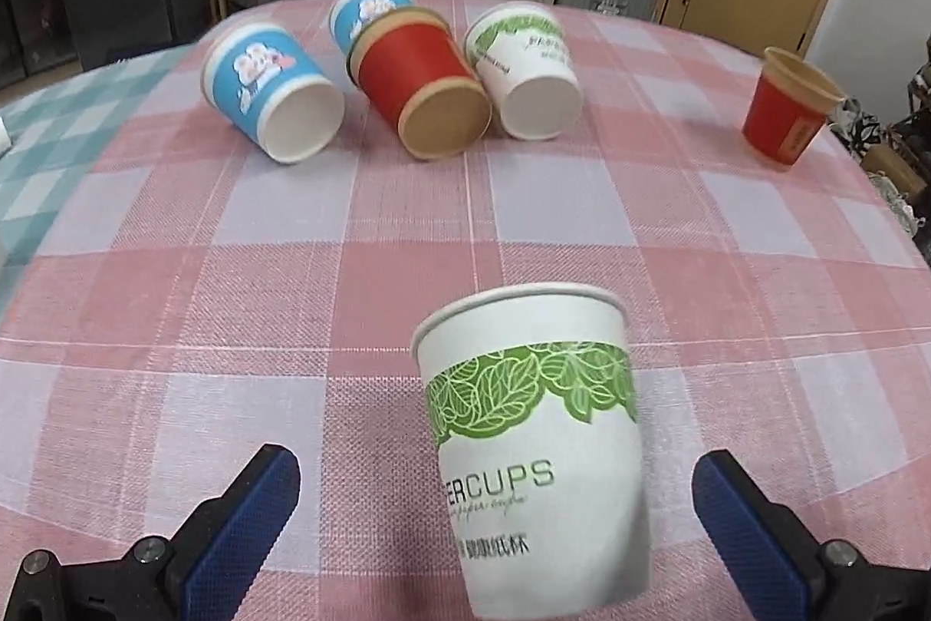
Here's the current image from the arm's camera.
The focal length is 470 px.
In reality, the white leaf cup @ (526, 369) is 5.5 cm wide.
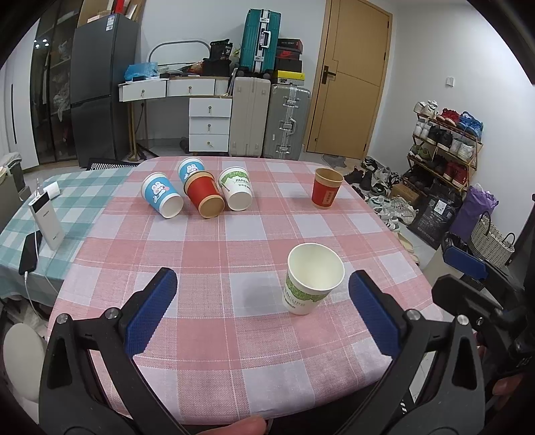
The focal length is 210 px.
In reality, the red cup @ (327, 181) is 6.0 cm wide.
